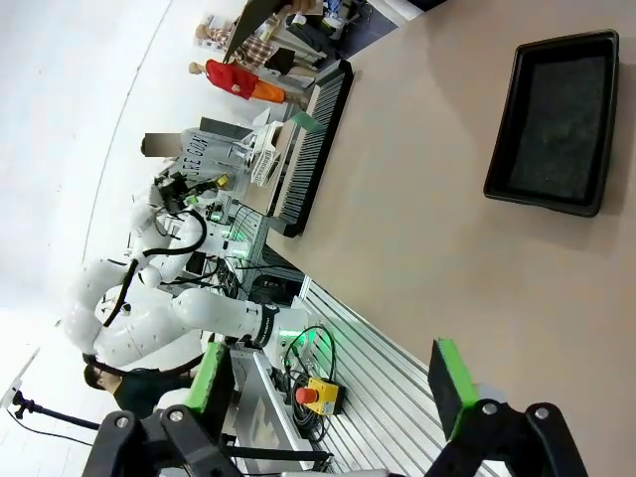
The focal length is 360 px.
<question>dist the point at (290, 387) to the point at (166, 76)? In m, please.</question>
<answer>4.977 meters.</answer>
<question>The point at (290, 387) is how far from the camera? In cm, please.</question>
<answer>101.8 centimeters.</answer>
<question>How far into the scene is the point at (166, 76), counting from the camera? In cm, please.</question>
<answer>445.7 centimeters.</answer>
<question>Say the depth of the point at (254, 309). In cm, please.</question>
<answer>101.2 centimeters.</answer>
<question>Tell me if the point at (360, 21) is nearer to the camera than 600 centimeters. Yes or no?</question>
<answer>Yes.</answer>
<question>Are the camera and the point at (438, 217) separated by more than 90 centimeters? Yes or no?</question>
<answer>No.</answer>
